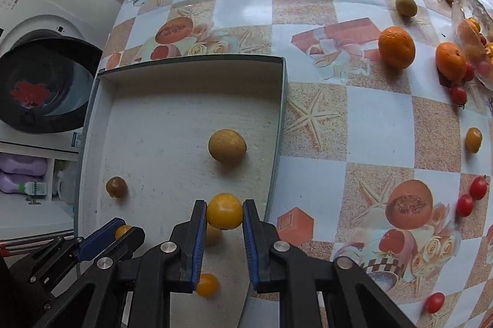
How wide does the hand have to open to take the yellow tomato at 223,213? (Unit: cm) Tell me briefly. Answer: The yellow tomato at 223,213 is approximately 1.9 cm in width.
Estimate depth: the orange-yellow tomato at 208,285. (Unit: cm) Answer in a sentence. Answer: Relative to the camera, the orange-yellow tomato at 208,285 sits at a depth of 15.1 cm.
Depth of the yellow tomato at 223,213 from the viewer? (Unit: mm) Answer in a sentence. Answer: Along the camera's viewing axis, the yellow tomato at 223,213 is 105 mm out.
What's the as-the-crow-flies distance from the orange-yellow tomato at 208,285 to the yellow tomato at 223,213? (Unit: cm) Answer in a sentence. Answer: In the real scene, the orange-yellow tomato at 208,285 and the yellow tomato at 223,213 are separated by 9.3 cm, point to point.
